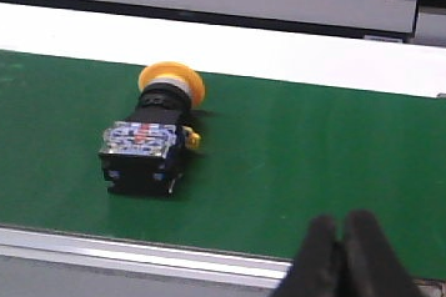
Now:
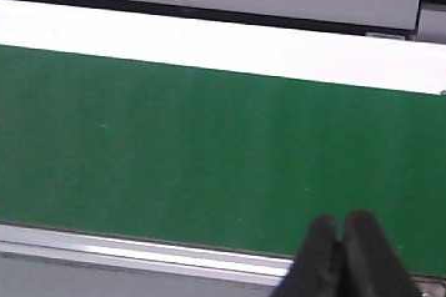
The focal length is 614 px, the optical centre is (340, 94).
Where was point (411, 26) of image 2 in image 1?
[409, 29]
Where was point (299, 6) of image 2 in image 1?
[297, 10]
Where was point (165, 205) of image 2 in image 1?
[163, 208]
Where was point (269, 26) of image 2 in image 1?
[267, 30]
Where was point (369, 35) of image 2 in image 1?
[367, 38]
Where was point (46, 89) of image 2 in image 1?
[45, 92]
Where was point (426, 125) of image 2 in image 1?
[423, 128]
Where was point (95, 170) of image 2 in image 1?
[94, 173]
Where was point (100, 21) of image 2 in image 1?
[99, 25]
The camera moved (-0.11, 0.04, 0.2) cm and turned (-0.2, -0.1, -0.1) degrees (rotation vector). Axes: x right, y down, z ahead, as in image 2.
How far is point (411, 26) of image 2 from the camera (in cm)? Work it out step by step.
In image 1: (409, 29)
Lens distortion: small
With the camera's turn undone = (409, 29) rotated by (0.2, 0.1, 0.1) degrees = (410, 27)
Disparity in x = 410 − 411 = -1 px, too small to triangulate
Depth by eye ≈ 59.8 cm
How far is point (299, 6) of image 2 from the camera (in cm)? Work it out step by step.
In image 1: (297, 10)
Lens distortion: small
With the camera's turn undone = (297, 10) rotated by (0.2, 0.1, 0.1) degrees = (298, 8)
Disparity in y = 8 − 6 = 2 px, too small to triangulate
Depth by eye ≈ 59.7 cm
